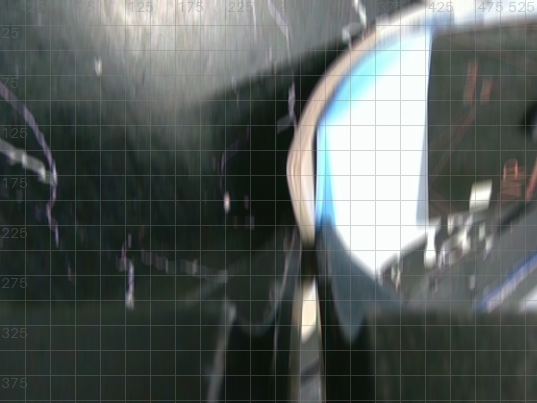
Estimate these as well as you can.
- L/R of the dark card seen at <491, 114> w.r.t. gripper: right
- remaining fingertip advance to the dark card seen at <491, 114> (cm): 3
